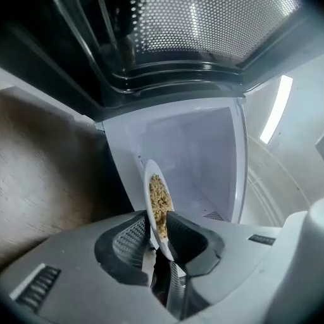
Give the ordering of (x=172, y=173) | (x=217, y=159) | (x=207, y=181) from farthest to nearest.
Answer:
(x=172, y=173)
(x=207, y=181)
(x=217, y=159)

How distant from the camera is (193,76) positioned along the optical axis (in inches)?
2.81

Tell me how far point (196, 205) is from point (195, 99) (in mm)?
309

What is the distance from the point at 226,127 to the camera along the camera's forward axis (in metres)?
0.155

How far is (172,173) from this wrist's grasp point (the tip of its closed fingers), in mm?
308

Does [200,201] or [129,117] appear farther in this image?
[200,201]

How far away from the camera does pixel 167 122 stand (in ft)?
1.086

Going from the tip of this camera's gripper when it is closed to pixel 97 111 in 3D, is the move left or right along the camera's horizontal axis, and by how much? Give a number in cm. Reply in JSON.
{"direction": "left", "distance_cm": 7.0}

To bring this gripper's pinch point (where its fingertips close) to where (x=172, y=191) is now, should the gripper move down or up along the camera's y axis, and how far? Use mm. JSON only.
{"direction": "down", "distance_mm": 75}

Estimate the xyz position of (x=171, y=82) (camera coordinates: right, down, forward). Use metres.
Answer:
(0.009, -0.072, 0.072)

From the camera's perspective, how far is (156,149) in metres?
0.395

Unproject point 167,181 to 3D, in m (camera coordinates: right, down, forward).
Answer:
(0.027, 0.089, 0.418)

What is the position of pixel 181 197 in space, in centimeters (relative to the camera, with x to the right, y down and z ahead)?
(7.7, 13.9, 35.5)

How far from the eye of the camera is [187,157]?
40.7 centimetres

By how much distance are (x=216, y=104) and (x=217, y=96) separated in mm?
18

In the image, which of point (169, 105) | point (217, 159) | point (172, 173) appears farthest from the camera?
point (172, 173)

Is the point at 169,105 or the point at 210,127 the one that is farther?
the point at 210,127

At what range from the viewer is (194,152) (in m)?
0.367

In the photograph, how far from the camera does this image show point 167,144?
39.4 centimetres

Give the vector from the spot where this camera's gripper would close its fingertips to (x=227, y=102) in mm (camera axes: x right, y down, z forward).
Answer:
(103, -151, 16)

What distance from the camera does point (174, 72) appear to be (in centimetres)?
6.7

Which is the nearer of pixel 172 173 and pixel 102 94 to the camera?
pixel 102 94

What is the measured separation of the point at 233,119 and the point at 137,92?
15.9cm

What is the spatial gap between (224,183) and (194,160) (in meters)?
0.185

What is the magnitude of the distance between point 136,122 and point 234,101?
170mm

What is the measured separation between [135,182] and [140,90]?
0.375ft

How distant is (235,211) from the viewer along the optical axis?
185 millimetres
